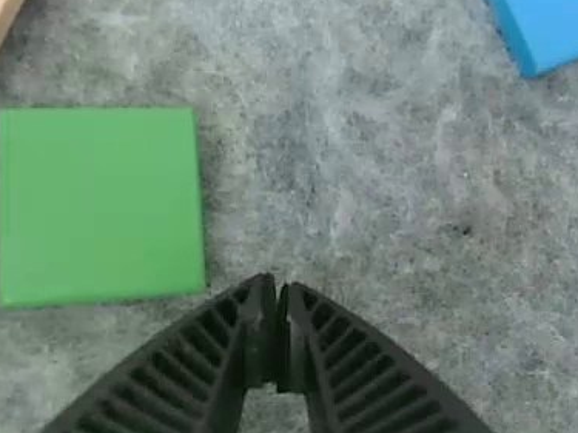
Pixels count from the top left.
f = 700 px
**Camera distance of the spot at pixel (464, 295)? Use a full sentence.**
In this image, the depth of the spot at pixel (464, 295) is roughly 15.7 cm.

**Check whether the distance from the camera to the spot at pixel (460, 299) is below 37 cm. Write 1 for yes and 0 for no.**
1

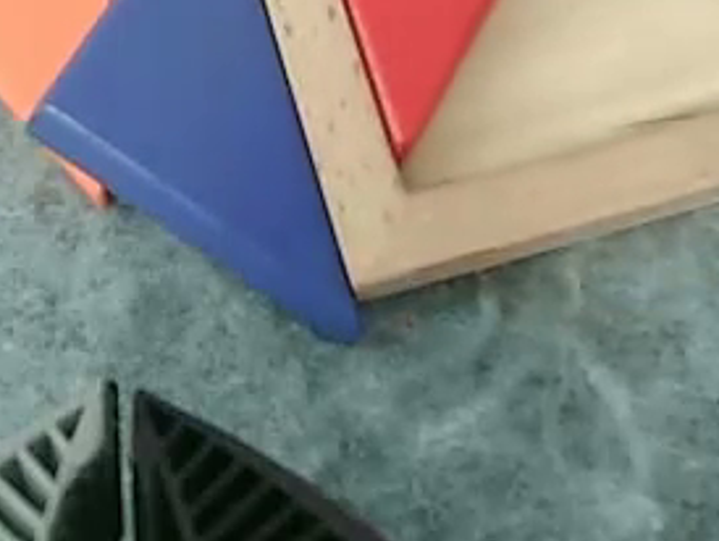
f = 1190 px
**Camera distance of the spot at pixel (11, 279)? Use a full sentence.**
In this image, the depth of the spot at pixel (11, 279) is roughly 13.7 cm.

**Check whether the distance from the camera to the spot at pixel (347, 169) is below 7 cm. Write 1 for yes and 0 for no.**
0

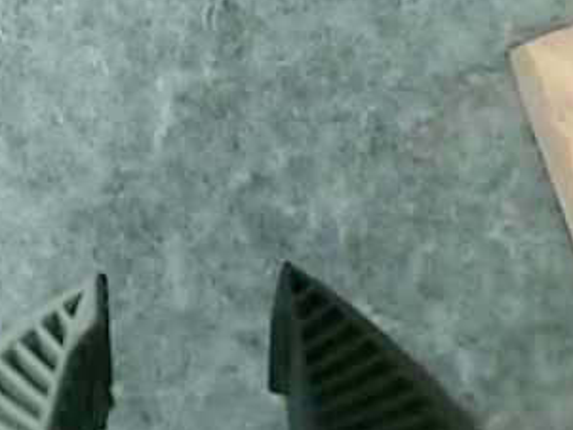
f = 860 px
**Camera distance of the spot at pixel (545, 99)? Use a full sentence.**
In this image, the depth of the spot at pixel (545, 99) is roughly 15.9 cm.

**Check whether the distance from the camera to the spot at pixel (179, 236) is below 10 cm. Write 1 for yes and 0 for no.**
0

